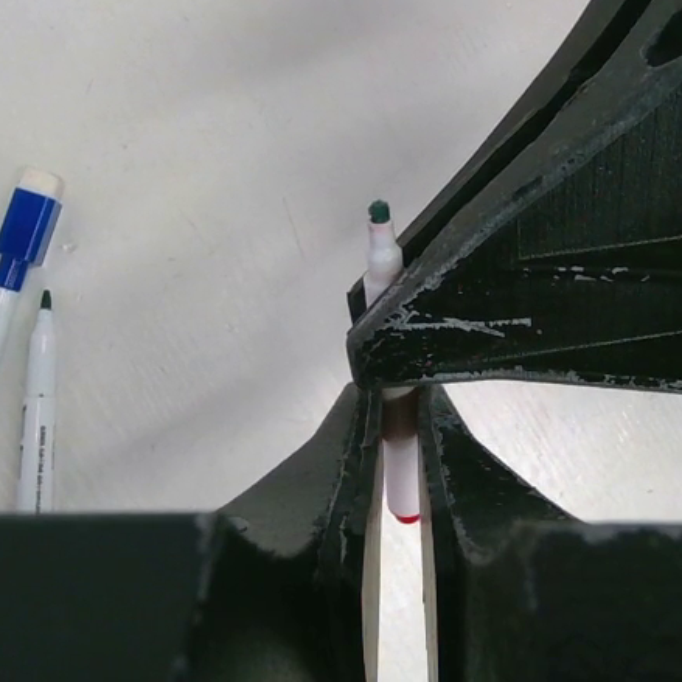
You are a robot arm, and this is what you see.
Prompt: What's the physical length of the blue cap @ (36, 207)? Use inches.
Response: 1.6

